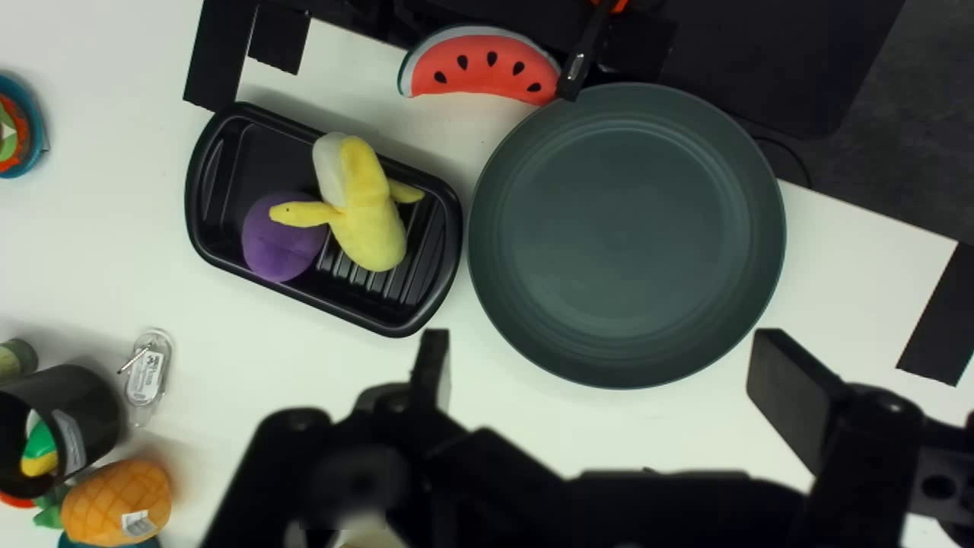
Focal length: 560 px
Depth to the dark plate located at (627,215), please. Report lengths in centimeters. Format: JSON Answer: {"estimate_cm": 47.3}
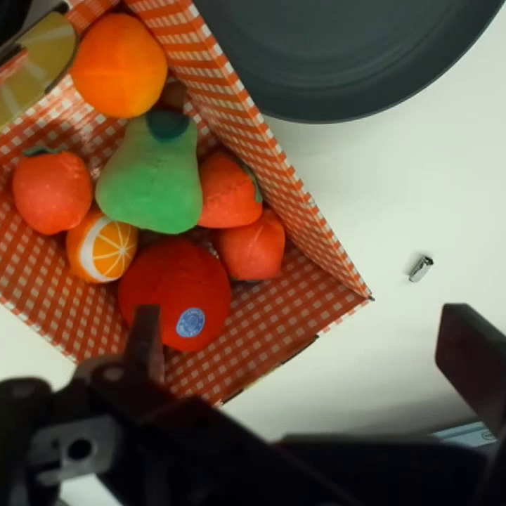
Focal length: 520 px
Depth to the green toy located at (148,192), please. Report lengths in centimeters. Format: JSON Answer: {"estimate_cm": 30.2}
